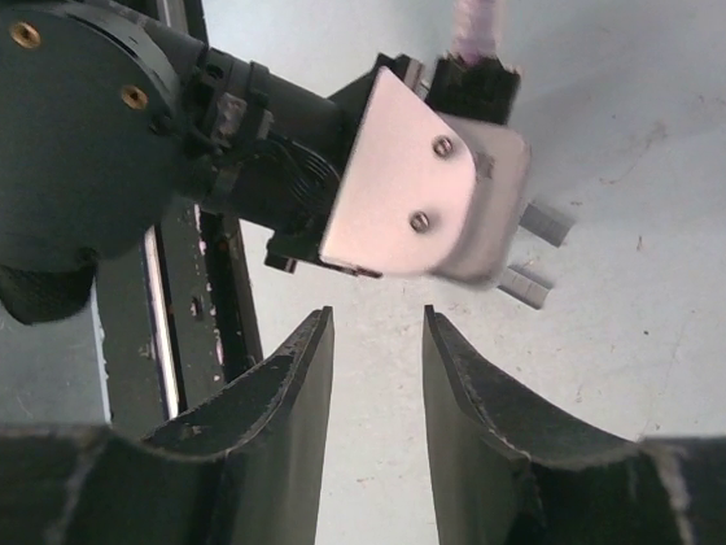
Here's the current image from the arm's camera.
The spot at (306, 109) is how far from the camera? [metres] Somewhere near 0.197 m.
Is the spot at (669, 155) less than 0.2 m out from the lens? no
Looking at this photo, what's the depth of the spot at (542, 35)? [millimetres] 302 mm or so.
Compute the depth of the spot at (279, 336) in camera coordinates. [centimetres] Roughly 37.6 cm from the viewpoint.
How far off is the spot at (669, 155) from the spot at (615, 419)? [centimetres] Looks like 13.4 cm.
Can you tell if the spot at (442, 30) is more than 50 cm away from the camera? no
